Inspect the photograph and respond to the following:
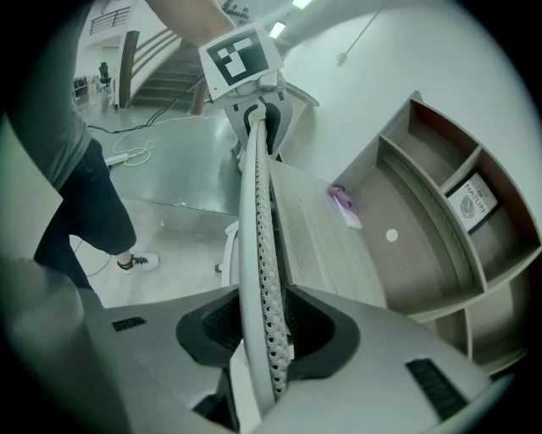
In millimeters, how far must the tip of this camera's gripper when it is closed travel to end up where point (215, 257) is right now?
895

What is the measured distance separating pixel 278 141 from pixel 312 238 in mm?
262

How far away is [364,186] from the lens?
1.773 feet

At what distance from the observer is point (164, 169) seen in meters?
0.759

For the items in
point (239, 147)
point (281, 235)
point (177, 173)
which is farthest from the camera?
point (239, 147)

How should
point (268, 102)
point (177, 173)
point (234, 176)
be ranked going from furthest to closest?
point (234, 176)
point (177, 173)
point (268, 102)

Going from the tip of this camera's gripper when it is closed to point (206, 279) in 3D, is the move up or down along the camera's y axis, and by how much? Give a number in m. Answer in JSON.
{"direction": "down", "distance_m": 0.349}

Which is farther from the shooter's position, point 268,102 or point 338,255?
point 338,255

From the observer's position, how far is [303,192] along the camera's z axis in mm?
469

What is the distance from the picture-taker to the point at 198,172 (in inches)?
35.03

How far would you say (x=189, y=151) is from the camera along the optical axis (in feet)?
3.212

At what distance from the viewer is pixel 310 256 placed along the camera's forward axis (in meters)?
0.311

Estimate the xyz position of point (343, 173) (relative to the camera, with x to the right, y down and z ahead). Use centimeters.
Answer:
(33.4, -21.5, 52.8)

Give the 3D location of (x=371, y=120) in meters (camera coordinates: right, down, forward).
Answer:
(0.551, -0.545, 0.489)

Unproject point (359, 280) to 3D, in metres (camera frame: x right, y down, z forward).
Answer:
(0.284, 0.197, 0.340)

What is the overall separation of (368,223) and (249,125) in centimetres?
61.5

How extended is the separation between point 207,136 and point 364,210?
1.694m

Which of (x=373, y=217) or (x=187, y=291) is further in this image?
(x=187, y=291)

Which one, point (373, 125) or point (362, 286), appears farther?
point (373, 125)

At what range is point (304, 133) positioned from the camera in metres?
1.074

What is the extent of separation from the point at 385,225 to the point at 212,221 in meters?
0.967

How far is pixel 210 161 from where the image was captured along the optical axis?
3.345 feet

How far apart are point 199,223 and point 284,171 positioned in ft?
2.223

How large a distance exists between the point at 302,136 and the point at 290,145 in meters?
0.234

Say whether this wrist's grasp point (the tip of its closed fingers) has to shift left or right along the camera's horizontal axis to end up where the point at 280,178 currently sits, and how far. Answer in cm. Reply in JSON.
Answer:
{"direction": "right", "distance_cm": 4.1}

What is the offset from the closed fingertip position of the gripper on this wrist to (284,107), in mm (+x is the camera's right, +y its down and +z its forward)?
(27, -222, 48)

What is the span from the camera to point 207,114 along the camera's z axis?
1.671 meters
